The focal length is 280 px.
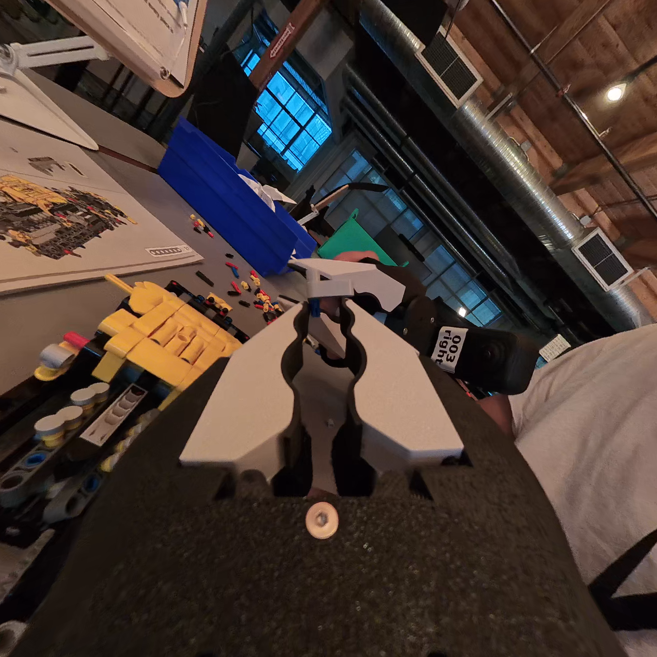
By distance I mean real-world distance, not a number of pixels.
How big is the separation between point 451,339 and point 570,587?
0.21m

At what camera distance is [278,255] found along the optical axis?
19.70 inches

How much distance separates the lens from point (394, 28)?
279.9cm

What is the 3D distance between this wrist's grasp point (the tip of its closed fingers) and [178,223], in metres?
0.37

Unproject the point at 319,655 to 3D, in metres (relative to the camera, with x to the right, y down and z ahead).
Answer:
(-0.001, 0.043, 0.037)

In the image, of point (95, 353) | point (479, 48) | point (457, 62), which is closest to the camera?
point (95, 353)

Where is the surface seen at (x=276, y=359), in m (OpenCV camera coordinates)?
(-0.018, 0.010, 0.093)

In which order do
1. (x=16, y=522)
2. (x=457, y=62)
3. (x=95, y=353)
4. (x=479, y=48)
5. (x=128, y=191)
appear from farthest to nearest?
(x=479, y=48), (x=457, y=62), (x=128, y=191), (x=95, y=353), (x=16, y=522)

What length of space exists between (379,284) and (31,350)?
207 mm

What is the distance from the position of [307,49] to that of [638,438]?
6.28 m

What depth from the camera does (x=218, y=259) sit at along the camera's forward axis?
42.4cm

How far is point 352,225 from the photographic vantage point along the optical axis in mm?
1440

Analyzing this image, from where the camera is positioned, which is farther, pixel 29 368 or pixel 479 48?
pixel 479 48

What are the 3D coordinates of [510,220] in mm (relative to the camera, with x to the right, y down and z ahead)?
(2911, -1719, 4404)

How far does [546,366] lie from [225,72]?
1.52m

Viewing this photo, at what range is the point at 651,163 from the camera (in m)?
2.34

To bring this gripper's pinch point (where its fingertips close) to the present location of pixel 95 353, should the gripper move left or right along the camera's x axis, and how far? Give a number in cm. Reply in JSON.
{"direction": "left", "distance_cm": 10.4}

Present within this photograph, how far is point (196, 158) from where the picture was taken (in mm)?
473

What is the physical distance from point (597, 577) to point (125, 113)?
4320 millimetres

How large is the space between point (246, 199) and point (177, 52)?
0.19m

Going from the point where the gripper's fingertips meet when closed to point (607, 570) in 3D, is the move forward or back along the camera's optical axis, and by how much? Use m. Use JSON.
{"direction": "forward", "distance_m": 0.063}

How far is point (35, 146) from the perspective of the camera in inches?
10.78

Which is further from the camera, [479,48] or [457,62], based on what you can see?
[479,48]

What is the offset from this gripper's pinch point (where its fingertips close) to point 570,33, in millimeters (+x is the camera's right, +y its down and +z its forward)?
(1847, -2231, 1947)

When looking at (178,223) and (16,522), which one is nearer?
(16,522)

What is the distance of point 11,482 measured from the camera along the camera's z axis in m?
0.09

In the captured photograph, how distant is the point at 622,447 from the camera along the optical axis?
0.26m
